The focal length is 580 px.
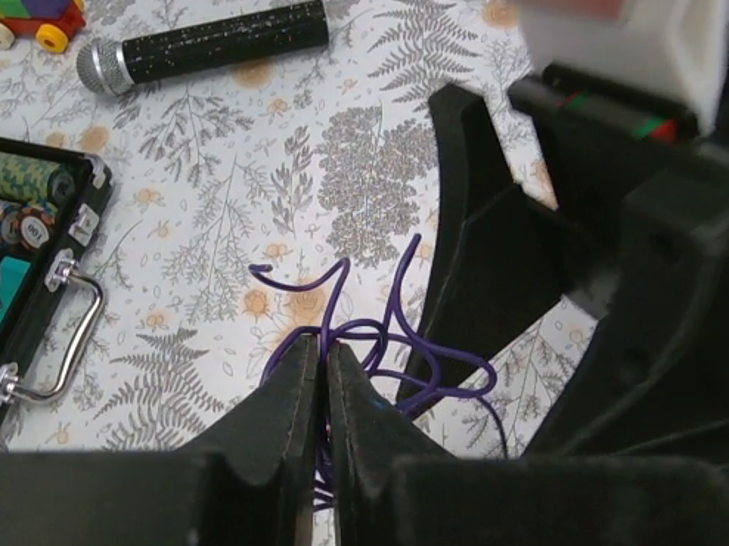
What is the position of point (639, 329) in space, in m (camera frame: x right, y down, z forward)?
(0.064, 0.013, 0.139)

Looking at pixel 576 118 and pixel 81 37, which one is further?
pixel 81 37

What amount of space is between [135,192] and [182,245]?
2.87 inches

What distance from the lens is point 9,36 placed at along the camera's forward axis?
1.872 feet

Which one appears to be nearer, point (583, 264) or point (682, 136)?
point (682, 136)

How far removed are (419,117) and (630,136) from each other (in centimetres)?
37.7

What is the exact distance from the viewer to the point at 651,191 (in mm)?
127

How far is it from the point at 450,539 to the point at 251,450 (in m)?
0.047

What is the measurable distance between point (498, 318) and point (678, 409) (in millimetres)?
71

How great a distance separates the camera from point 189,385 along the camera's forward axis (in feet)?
1.371

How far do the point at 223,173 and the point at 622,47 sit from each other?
400 millimetres

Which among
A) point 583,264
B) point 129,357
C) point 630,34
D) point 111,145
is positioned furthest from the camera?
point 111,145

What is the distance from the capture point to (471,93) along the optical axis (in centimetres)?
17.7

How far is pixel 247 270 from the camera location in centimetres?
45.3

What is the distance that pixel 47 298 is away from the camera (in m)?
0.435

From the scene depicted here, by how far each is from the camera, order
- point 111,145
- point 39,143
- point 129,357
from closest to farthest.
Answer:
point 129,357 < point 39,143 < point 111,145

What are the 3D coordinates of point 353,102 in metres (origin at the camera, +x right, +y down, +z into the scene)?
(-0.010, -0.150, 0.512)

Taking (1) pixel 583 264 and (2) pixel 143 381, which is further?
(2) pixel 143 381

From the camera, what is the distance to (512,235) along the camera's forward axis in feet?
0.669

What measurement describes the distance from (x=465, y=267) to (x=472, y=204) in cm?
2.3

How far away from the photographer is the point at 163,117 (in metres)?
0.523

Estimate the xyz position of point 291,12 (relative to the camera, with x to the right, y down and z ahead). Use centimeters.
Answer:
(-6.5, -23.2, 51.5)

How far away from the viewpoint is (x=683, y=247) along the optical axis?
120 mm
